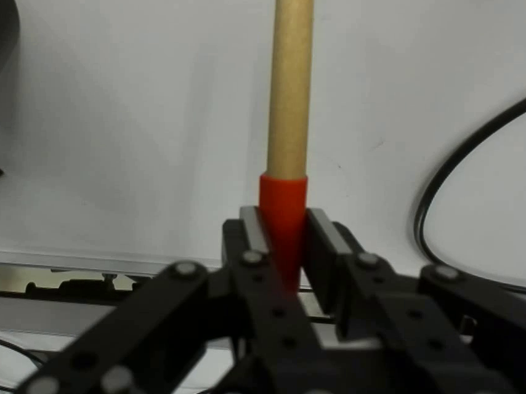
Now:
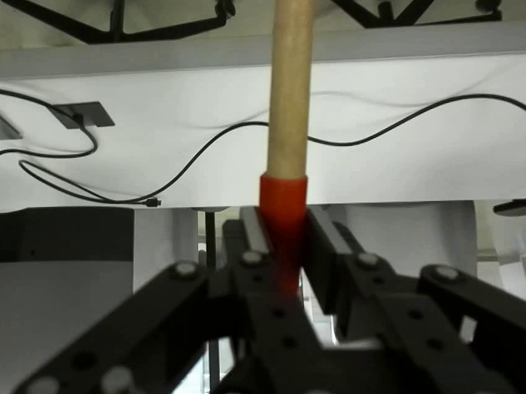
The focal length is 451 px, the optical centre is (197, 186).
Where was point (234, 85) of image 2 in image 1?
[212, 359]
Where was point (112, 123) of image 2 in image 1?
hidden
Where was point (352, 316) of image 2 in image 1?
on the gripper
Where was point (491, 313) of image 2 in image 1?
on the gripper
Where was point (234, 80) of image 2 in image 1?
[212, 355]
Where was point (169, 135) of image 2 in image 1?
hidden
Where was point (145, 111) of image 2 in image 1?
hidden
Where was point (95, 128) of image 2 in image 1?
hidden
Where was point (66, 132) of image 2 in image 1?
hidden
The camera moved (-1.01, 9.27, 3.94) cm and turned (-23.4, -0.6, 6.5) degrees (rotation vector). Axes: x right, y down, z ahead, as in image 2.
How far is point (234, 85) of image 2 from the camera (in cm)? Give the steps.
Match in image 1: (212, 359)
Lens distortion: small
Corrected for the turn = (212, 359) rotated by (23.4, 0.6, -6.5) degrees = (224, 165)
Disparity in y = 165 − 85 = 80 px
Pixels from centre = 165 − 186 = -21 px
Depth = (focal length × move down − pixels from centre × move ahead) ÷ disparity = (451 × 9.27 − (-21) × 3.94) ÷ 80 = (4180.77 − (-82.74)) ÷ 80 = 4263.51 ÷ 80 = 53.3 cm
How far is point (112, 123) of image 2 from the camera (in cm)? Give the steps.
Match in image 1: hidden, so can't triangulate
Estimated depth ≈ 64.3 cm
